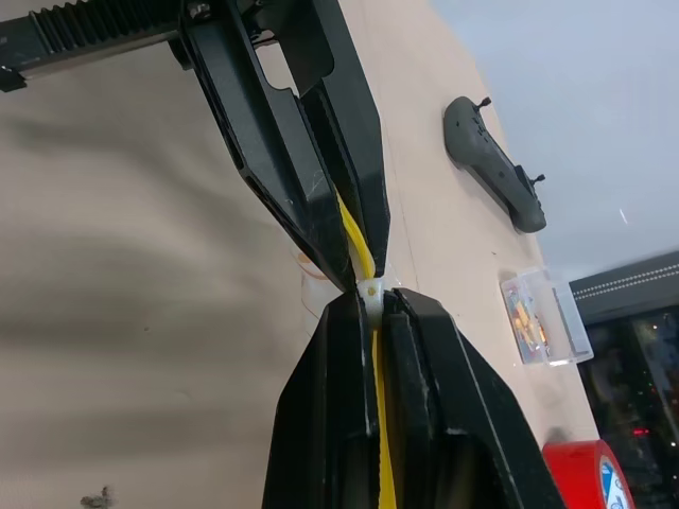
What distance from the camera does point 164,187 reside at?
0.161 meters

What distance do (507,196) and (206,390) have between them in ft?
1.455

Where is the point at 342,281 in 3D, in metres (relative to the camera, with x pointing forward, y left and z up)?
(0.101, -0.002, -0.006)

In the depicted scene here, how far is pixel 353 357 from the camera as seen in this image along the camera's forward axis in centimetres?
6.8

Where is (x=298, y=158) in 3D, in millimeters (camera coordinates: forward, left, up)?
(94, 8, 22)

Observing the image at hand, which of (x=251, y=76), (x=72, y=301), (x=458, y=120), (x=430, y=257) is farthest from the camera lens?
(x=458, y=120)

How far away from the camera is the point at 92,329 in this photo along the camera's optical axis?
0.410ft

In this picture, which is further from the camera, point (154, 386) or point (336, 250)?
point (154, 386)

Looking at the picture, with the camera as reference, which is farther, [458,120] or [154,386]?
[458,120]

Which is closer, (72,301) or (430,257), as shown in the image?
(72,301)

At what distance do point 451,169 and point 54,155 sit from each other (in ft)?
1.235

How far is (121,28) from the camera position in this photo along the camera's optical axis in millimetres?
97

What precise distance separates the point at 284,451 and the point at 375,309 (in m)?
0.035

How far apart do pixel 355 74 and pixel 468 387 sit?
0.077m

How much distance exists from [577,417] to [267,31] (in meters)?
0.530

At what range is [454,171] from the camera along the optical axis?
0.444 meters

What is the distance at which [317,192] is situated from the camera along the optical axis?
9.6cm

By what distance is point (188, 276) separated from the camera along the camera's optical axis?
155 mm

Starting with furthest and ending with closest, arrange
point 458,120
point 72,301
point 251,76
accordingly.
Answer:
1. point 458,120
2. point 72,301
3. point 251,76

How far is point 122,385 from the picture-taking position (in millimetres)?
126

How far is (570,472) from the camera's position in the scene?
13.61 inches

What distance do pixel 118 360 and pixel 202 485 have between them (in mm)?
48

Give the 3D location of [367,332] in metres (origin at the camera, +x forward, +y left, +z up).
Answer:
(0.074, -0.006, -0.013)
